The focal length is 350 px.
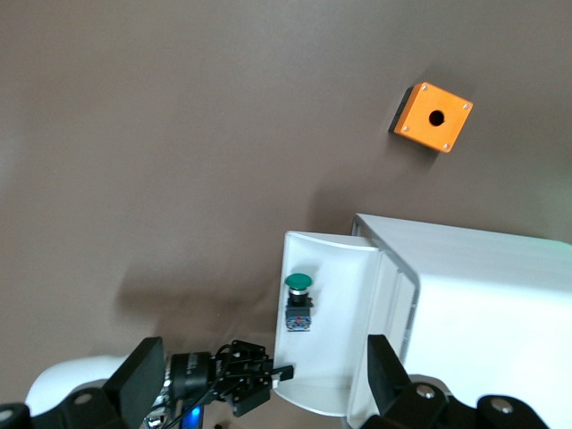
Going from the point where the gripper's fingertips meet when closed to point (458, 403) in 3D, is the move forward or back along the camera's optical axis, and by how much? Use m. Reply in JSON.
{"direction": "back", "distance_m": 0.057}

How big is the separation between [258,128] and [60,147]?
314mm

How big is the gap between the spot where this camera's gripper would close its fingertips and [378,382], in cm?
5.6

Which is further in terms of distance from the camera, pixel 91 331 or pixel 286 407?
pixel 286 407

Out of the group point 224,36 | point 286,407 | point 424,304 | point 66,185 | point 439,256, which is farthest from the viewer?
point 286,407

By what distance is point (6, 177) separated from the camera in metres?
0.55

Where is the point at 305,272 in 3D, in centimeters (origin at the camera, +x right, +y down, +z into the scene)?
(2.5, 8.1, 50.2)

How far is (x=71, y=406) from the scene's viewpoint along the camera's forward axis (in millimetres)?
99

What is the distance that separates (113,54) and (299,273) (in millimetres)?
422

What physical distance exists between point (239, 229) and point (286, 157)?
14.0cm

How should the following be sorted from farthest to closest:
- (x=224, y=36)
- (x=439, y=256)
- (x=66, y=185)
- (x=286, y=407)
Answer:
(x=286, y=407) > (x=66, y=185) > (x=224, y=36) > (x=439, y=256)

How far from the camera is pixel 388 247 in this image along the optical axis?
390 mm

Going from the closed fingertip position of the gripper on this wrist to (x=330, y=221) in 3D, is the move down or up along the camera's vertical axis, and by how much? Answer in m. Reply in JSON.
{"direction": "up", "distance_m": 0.051}

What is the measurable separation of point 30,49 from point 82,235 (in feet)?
0.95

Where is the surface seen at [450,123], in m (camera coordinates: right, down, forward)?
(0.224, -0.128, 0.476)

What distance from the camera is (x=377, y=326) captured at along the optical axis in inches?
15.56

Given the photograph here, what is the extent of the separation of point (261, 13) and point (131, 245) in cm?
41.7

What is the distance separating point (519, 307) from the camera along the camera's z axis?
0.969ft

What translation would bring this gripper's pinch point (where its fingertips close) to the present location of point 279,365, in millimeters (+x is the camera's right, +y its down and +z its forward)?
(-3, 170, 368)

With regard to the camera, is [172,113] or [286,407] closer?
[172,113]

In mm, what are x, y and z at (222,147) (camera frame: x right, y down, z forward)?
(-102, -108, 541)

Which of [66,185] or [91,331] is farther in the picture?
[91,331]

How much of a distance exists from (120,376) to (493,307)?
295 mm

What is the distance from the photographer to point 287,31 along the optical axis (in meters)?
0.50

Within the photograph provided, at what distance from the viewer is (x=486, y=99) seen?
20.74 inches

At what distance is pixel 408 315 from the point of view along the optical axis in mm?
311

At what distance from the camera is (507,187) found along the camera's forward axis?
562mm
